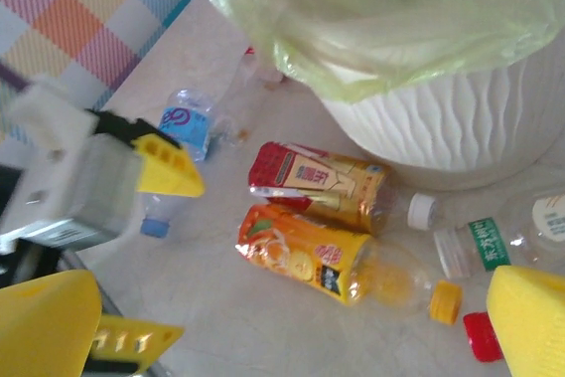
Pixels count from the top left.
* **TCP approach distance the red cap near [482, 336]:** 0.115 m
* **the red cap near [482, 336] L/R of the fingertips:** right
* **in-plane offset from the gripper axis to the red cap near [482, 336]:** right 0.135 m, down 0.169 m
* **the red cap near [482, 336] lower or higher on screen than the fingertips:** lower
